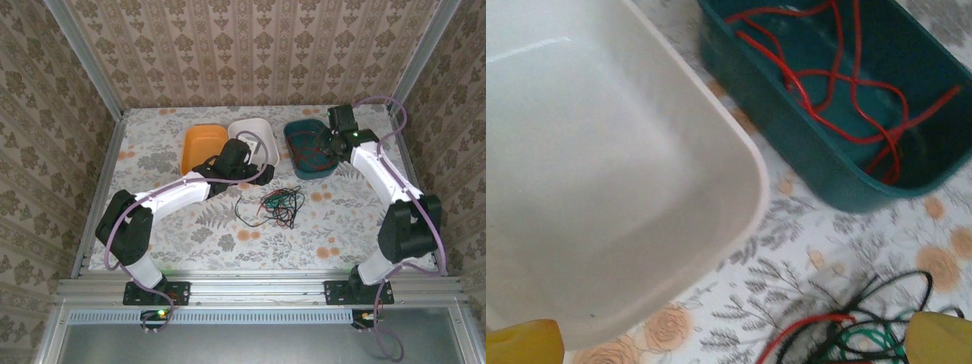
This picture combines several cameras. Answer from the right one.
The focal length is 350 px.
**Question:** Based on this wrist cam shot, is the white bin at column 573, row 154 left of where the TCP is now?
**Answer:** yes

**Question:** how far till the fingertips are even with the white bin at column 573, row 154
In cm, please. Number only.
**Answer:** 17.1

